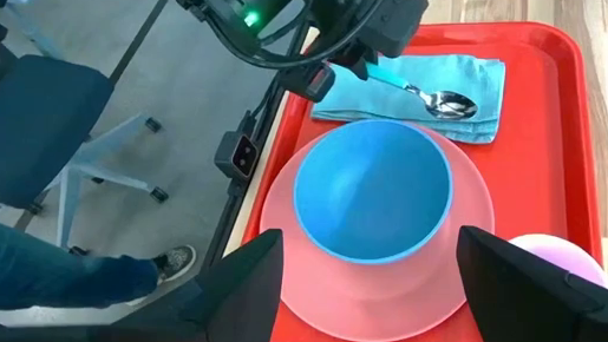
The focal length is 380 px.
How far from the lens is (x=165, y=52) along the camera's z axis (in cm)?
215.5

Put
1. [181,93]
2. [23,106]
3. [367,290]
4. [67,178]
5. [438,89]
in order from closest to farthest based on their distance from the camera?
[367,290], [438,89], [23,106], [67,178], [181,93]

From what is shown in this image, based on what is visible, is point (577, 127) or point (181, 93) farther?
point (181, 93)

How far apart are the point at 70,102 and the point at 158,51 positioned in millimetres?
986

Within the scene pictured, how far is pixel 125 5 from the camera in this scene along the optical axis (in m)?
2.51

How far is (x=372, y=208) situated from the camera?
1.362 ft

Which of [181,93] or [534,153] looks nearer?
[534,153]

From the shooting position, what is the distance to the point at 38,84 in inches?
54.81

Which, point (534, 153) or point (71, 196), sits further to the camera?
point (71, 196)

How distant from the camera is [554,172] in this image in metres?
0.39

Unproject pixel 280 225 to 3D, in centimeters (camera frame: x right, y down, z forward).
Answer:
(-2.6, 6.3, 44.0)

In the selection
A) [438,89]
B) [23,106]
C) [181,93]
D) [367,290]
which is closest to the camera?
[367,290]

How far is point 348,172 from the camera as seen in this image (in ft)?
1.42

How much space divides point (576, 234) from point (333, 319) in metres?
0.25

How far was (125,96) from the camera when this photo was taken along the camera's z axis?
2.07 m

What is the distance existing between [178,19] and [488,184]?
2264 mm

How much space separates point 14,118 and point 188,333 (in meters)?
1.59

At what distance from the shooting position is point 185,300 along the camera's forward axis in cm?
6.6

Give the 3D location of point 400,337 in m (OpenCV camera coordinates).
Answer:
(0.090, 0.155, 0.345)

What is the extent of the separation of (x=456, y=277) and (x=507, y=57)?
30.3cm

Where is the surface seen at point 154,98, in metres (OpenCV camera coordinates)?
(-0.751, -0.366, 1.996)

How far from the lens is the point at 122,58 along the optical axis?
2244mm

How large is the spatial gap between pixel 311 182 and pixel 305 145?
111 mm
